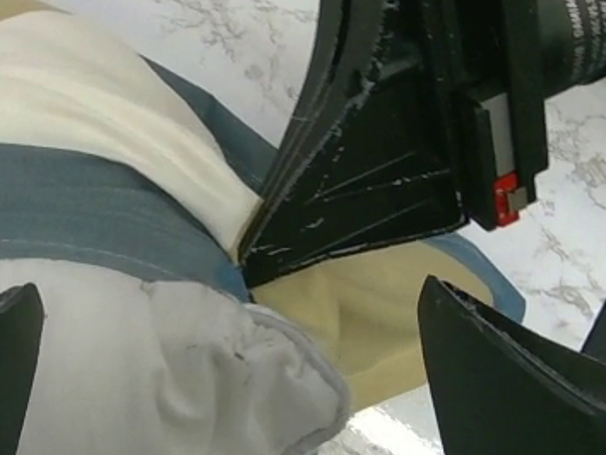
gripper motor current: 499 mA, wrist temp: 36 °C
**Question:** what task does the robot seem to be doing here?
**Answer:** It seems to be handling or picking up some fabric on a marble-patterned surface.

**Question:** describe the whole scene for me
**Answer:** Bunched fabric in white, blue-grey and tan lies on a white marble-patterned surface. A black, scuffed gripper part reaches down to the cloth from the top, with a small red piece attached near it. More dark gripper parts show at the lower left and right edges.

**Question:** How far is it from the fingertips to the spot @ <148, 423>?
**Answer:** Roughly 4.3 cm

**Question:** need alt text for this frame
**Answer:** Wrist-camera view of a black gripper touching striped, bunched fabric on a marble-look surface.

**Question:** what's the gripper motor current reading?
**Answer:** The gripper motor current is 499 mA.

